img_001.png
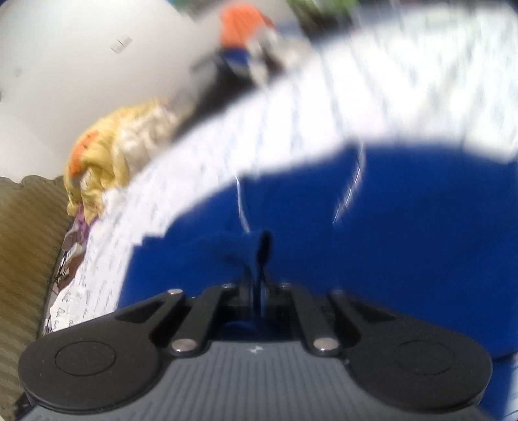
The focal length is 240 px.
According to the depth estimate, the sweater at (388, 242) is 0.18 m from the camera.
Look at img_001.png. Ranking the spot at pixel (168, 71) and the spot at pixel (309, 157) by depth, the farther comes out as the spot at pixel (168, 71).
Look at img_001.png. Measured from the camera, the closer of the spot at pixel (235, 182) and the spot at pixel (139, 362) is the spot at pixel (139, 362).
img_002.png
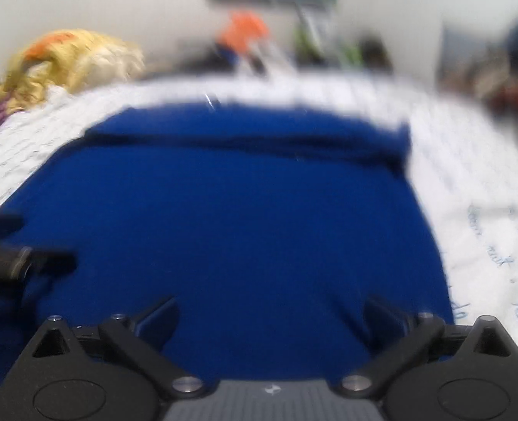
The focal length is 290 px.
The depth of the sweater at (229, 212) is 0.21 m.
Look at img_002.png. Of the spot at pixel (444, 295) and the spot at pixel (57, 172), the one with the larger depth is the spot at pixel (57, 172).
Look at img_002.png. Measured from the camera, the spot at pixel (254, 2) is 1.98 m away.
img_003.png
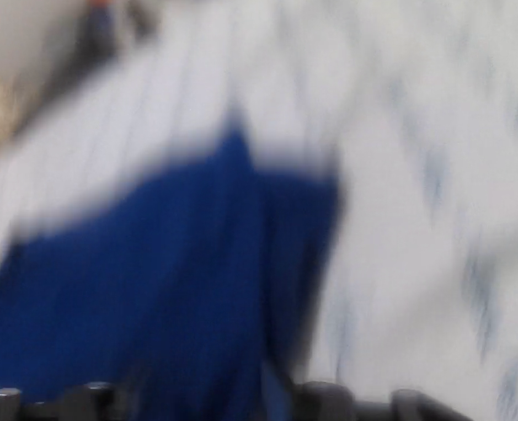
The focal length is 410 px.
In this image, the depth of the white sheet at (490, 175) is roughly 0.19 m.
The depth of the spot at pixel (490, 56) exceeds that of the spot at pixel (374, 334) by 0.07 m.
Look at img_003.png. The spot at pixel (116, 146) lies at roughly 0.46 m from the camera.
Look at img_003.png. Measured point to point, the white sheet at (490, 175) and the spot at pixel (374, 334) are 0.10 m apart.
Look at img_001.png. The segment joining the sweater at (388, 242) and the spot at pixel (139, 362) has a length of 0.19 m.
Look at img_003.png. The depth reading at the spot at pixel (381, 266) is 0.19 m.
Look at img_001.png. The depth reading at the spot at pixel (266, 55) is 0.57 m.
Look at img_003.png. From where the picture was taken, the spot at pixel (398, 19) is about 0.33 m away.
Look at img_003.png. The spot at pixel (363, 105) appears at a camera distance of 0.27 m.
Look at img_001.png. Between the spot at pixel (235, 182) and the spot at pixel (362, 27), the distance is 0.54 m.
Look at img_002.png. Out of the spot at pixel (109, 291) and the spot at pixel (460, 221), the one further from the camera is the spot at pixel (460, 221).
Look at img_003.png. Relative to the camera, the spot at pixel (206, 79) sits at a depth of 0.45 m.
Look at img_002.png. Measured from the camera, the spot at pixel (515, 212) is 0.25 m away.
